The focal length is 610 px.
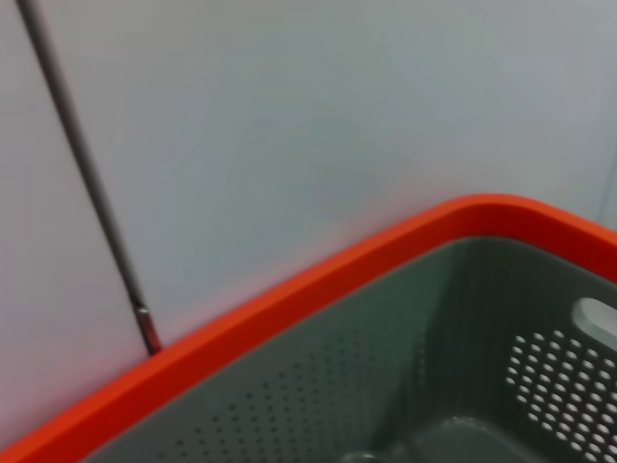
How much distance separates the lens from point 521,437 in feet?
1.391

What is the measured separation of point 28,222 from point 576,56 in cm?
32.6

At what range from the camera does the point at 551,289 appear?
34.8 centimetres

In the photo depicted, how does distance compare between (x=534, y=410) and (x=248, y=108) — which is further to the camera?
(x=534, y=410)

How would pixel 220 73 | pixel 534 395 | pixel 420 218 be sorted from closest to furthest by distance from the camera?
pixel 220 73, pixel 420 218, pixel 534 395

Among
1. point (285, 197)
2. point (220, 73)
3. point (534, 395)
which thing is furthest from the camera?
point (534, 395)

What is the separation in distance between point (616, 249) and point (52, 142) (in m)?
0.263

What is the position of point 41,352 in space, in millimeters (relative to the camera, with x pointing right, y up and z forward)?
(-105, -48, 240)

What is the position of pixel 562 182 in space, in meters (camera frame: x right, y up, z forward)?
(0.186, 0.036, 0.450)

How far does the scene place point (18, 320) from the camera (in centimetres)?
22.7

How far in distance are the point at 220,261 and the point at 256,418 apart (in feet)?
0.337

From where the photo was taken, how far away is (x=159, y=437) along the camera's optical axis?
28.6 centimetres

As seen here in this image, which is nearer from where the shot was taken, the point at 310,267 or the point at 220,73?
the point at 220,73

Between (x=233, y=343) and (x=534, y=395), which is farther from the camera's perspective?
(x=534, y=395)

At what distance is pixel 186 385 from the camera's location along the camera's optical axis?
281 mm

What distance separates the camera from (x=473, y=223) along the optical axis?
0.345m

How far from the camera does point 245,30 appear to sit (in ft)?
0.733

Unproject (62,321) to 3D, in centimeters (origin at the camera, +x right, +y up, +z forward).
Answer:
(-9.6, -3.5, 23.9)

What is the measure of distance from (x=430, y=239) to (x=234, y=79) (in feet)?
0.515

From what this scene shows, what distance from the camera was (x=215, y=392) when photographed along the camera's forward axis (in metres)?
0.295

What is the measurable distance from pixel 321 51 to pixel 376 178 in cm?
8.3

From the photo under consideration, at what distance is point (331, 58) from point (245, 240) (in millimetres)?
88

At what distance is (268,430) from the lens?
339mm
